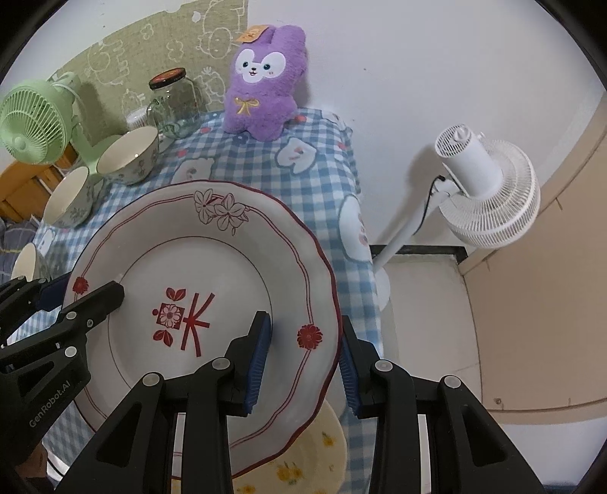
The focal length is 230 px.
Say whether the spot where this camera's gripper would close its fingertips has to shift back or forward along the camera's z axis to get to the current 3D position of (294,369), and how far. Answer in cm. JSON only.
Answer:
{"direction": "back", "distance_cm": 3.1}

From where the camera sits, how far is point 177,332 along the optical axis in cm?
12.2

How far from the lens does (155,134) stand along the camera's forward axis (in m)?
0.288

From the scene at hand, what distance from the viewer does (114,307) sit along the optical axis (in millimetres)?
113

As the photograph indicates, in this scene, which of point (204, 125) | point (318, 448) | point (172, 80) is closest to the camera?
point (318, 448)

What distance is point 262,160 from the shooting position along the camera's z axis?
0.347 metres

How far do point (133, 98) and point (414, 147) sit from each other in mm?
710

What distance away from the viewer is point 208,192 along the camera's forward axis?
13.5 cm

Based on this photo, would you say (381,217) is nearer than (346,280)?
No

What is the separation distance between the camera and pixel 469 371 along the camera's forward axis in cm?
85.9

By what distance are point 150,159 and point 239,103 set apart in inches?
6.70

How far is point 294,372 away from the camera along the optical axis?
97 mm

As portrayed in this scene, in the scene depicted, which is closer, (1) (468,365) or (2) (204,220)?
(2) (204,220)

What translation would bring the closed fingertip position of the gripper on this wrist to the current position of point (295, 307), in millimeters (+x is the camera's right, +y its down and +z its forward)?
(-4, -14, -17)

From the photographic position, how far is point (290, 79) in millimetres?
291

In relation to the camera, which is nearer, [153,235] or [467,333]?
[153,235]

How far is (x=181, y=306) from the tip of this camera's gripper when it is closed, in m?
0.076

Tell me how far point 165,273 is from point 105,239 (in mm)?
53

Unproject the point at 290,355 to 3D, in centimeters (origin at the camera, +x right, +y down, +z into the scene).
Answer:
(-0.5, 4.4, 10.3)

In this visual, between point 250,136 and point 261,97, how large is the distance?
0.087m

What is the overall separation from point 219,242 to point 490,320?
1.248 metres

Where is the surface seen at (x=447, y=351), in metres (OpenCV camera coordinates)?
(0.709, 0.438, 0.913)

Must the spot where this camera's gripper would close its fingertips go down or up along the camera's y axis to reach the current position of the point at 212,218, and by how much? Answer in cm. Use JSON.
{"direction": "up", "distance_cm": 6.4}

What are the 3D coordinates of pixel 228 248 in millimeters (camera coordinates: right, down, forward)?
(-45, -8, 140)

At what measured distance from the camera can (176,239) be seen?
142 millimetres

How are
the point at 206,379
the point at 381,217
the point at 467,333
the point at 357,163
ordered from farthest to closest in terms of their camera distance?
the point at 467,333 → the point at 381,217 → the point at 357,163 → the point at 206,379
